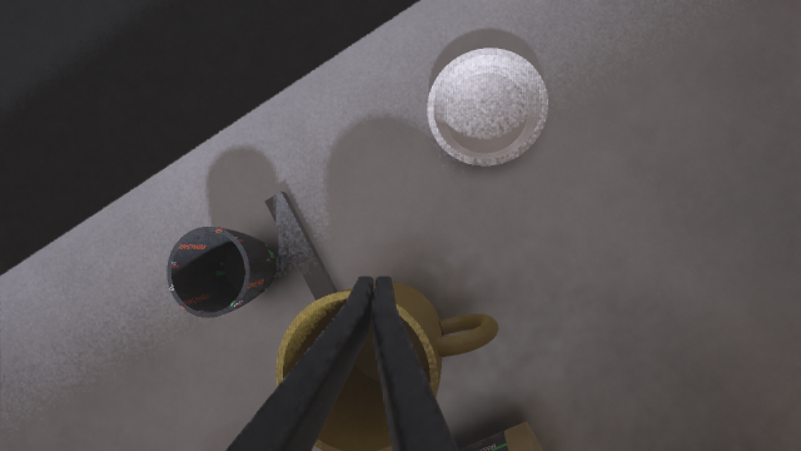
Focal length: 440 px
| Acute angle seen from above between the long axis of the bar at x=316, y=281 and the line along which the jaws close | 61 deg |
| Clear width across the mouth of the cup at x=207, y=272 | 53 mm |
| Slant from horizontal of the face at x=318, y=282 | 1 deg |
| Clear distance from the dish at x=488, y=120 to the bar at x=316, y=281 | 118 mm |
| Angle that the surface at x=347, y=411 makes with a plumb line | 3 deg |
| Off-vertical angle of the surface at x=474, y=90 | 90 deg |
